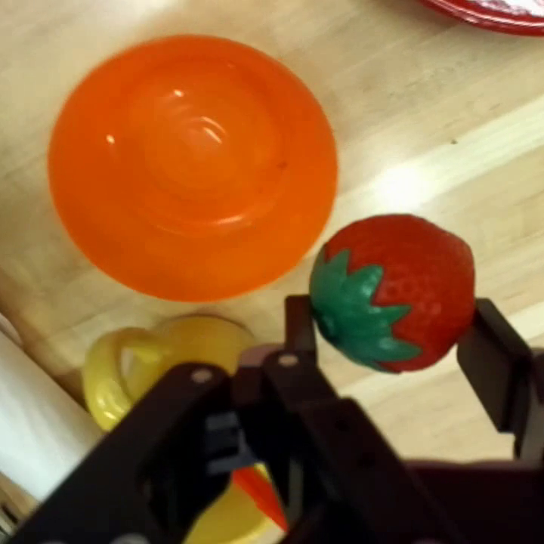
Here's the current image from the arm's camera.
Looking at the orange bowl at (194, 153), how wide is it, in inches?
5.0
